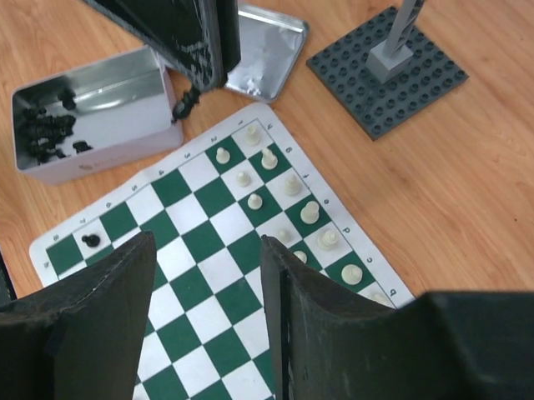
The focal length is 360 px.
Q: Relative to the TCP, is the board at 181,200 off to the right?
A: nope
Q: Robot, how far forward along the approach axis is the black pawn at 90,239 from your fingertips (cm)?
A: 14.5
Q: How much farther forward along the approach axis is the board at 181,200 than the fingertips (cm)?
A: 18.1
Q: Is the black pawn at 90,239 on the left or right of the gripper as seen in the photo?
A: left
